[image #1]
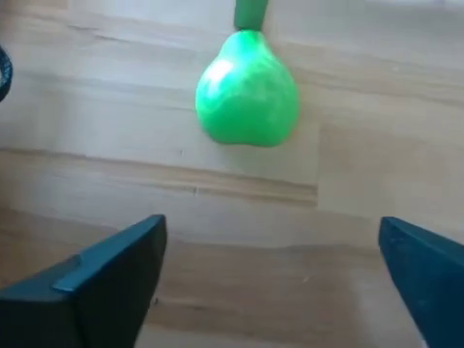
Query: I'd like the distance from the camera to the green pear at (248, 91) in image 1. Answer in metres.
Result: 0.129 metres.
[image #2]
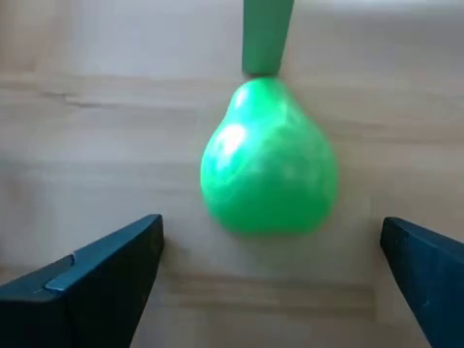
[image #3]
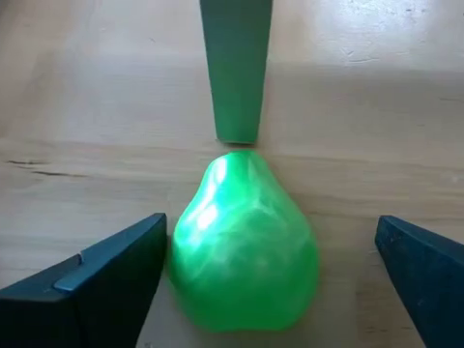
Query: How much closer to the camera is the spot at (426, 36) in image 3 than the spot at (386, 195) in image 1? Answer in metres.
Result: 0.024 metres.
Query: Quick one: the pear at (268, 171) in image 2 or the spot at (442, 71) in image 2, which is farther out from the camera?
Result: The spot at (442, 71) in image 2.
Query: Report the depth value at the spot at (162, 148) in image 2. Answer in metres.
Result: 0.118 metres.
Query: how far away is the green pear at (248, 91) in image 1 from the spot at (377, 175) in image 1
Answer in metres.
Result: 0.073 metres.
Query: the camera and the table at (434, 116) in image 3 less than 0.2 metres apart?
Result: Yes.
